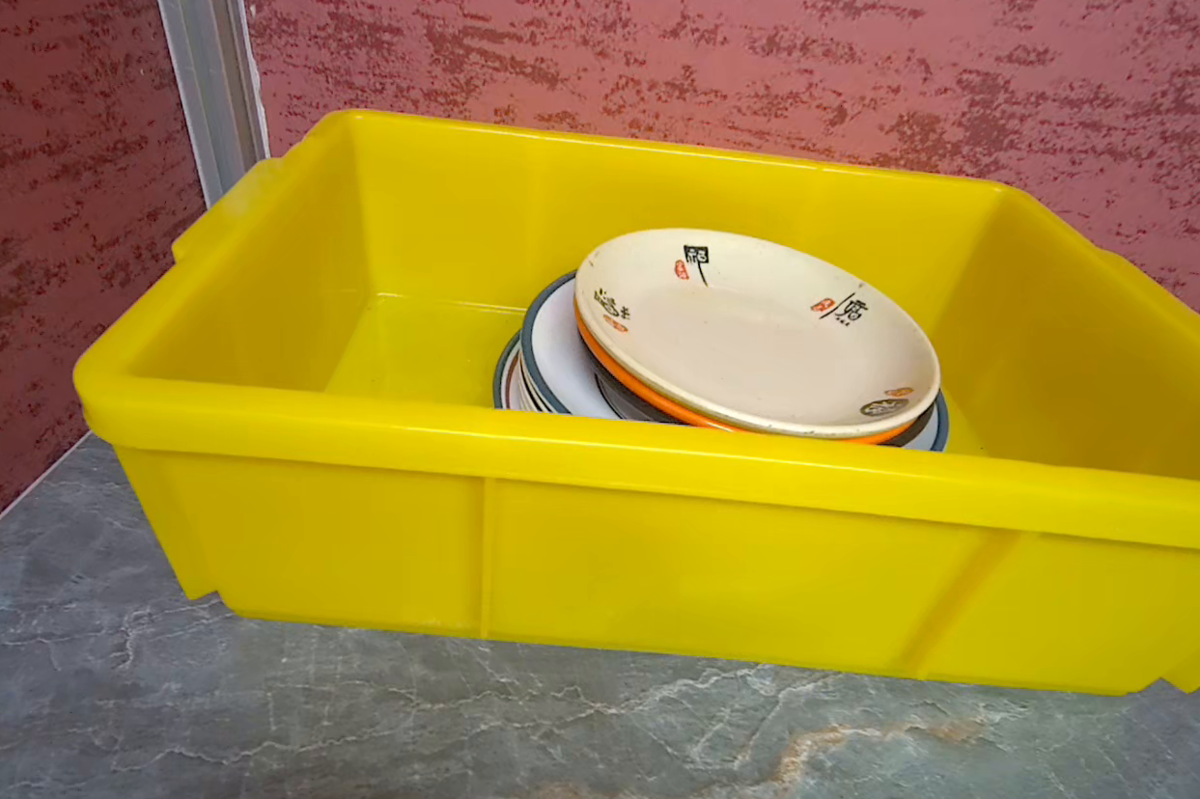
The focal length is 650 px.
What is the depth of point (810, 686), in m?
0.23
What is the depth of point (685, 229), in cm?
35.8
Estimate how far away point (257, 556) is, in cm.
20.7
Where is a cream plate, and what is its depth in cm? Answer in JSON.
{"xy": [746, 327], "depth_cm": 29.9}
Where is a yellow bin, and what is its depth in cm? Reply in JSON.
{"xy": [1146, 509], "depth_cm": 16.8}
